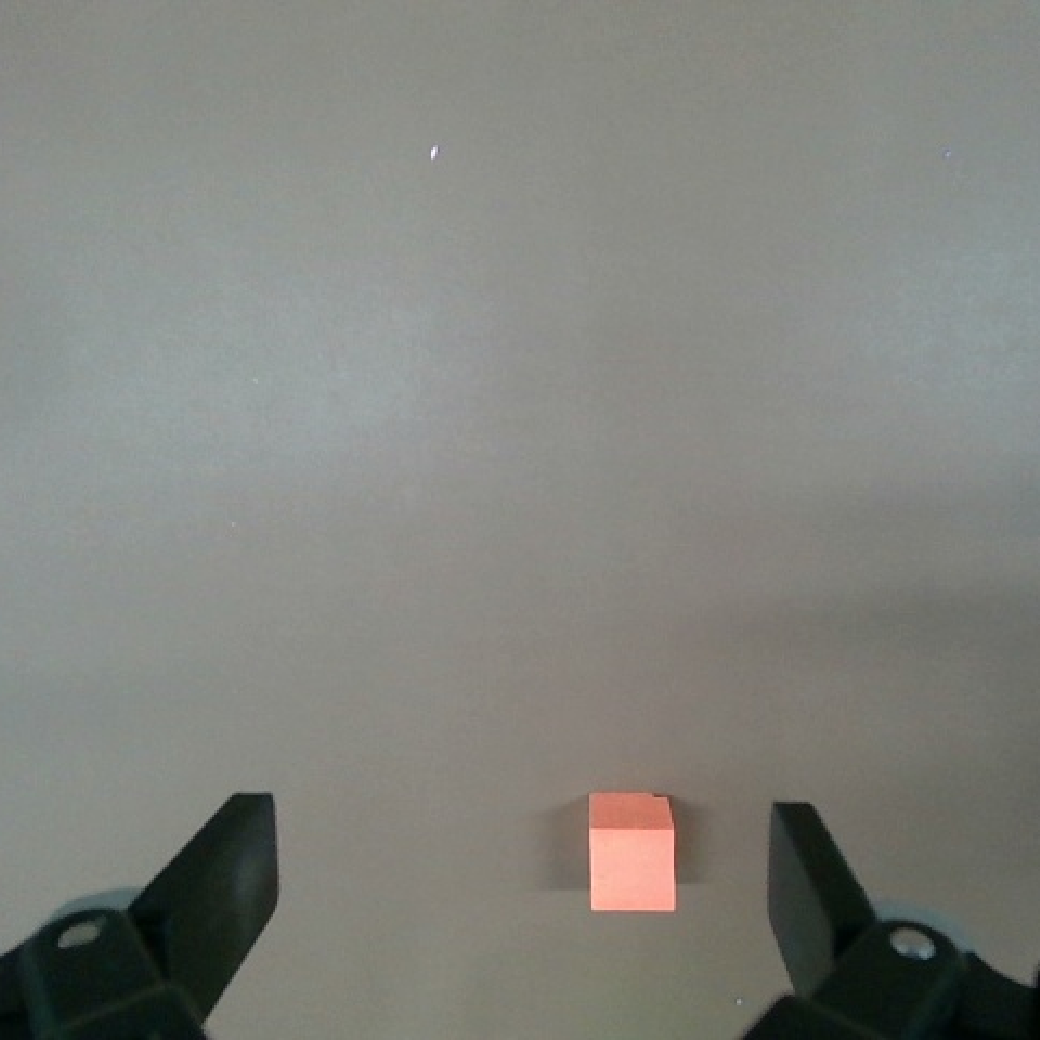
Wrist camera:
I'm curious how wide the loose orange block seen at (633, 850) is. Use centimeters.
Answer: Close to 6.1 centimeters.
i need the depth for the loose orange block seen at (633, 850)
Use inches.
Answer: Somewhere near 23.3 inches.
